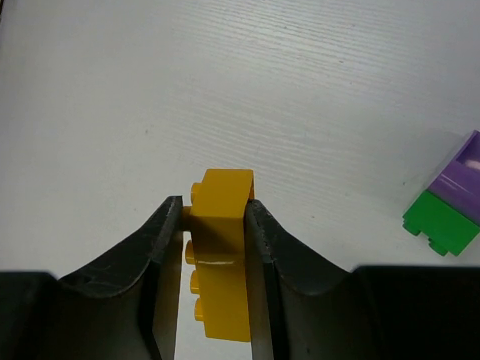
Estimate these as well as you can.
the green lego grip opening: 2.0cm
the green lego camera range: 19.7cm
